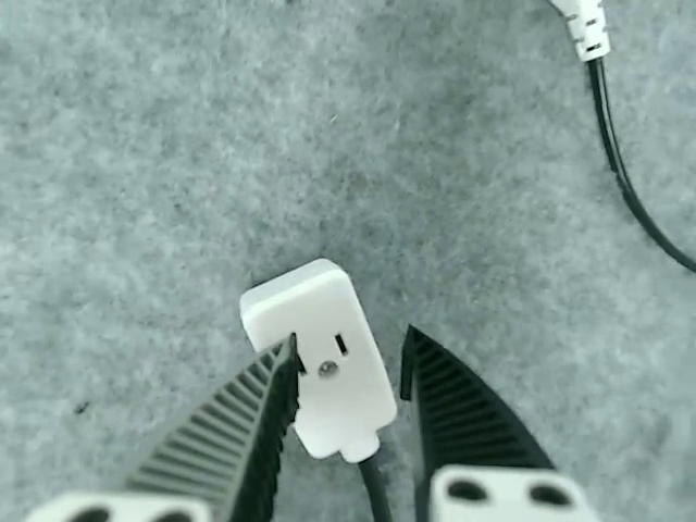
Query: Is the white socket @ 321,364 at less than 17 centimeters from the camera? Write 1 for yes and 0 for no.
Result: 1
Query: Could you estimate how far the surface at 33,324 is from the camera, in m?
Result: 0.131
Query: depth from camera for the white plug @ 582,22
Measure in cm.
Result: 15.8
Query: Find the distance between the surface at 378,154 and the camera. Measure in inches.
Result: 5.9
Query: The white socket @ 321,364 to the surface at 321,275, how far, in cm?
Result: 2.3
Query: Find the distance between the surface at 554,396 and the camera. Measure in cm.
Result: 17.2
